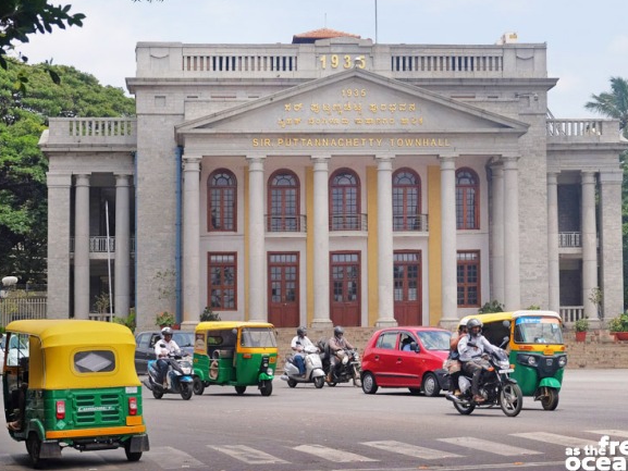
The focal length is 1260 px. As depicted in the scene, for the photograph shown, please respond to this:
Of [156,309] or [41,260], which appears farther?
[41,260]

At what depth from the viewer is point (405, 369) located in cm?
2722

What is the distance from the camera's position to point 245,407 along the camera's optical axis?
23.2 meters

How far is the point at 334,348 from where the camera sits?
31.1 m

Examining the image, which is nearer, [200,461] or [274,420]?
[200,461]

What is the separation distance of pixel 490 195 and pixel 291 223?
7.99 m

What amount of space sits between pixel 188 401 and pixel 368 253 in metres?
24.5

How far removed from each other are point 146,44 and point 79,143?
191 inches

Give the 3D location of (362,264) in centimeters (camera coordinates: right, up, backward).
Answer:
(192, -115, -4921)

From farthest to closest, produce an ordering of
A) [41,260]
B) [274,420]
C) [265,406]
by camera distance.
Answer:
[41,260] > [265,406] > [274,420]

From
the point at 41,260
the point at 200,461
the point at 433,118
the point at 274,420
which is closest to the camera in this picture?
the point at 200,461

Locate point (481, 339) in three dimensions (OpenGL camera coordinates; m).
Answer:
(2.74, -1.71, -20.54)

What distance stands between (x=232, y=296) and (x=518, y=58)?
15.4m

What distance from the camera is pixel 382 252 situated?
46.7 meters

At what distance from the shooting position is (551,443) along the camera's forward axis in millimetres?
15330

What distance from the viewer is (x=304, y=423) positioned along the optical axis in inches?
739

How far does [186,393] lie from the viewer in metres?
25.6

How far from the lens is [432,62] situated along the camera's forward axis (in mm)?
51711

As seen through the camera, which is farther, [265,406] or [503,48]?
[503,48]

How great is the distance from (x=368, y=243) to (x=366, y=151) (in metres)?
4.12

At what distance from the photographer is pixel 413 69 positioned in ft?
170

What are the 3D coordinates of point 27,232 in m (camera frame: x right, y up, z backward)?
(-13.17, 0.15, -57.83)

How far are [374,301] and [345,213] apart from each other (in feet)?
12.1
